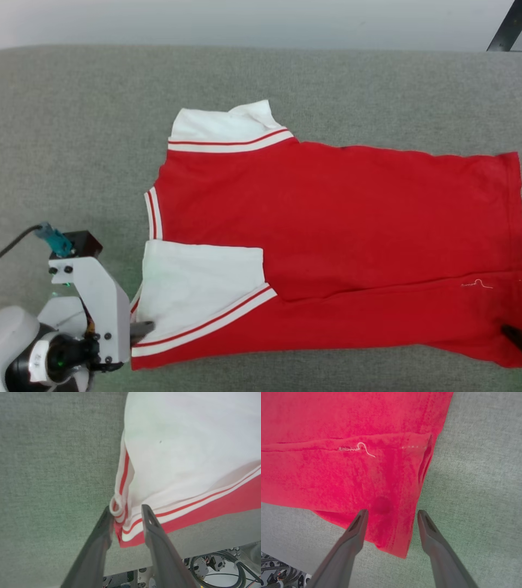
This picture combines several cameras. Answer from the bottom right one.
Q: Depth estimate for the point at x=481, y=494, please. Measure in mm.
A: About 103 mm from the camera.
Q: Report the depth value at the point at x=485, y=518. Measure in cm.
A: The depth is 10.4 cm.
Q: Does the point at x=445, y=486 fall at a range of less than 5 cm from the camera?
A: nope
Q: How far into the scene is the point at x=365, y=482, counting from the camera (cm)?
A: Looks like 11.4 cm.
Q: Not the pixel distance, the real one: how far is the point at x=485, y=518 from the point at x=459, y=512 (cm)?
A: Roughly 2.0 cm.
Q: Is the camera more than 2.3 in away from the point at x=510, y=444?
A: yep
